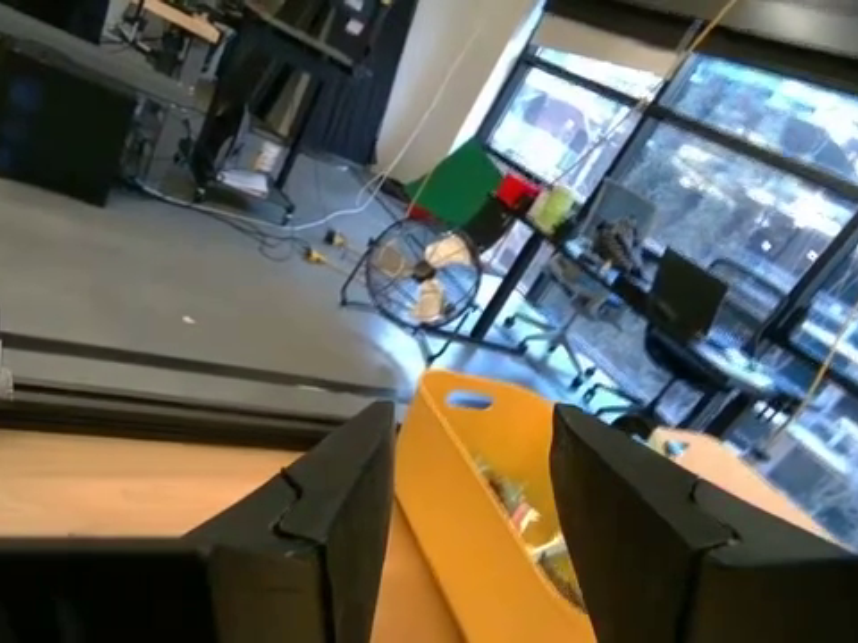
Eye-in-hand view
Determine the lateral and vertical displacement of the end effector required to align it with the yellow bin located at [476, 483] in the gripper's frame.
Right by 23 millimeters / down by 139 millimeters.
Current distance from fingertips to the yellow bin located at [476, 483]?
Approx. 230 millimeters.
